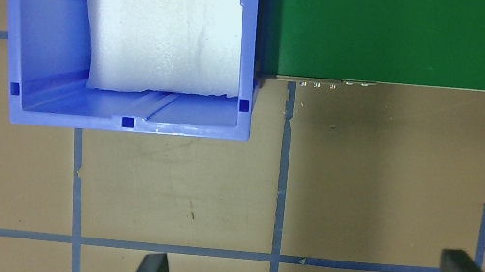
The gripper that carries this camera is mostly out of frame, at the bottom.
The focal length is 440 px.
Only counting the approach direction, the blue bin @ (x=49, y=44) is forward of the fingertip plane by 25.0 cm.
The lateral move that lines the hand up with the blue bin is 21.0 cm to the left.
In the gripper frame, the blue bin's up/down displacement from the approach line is 8.3 cm up.
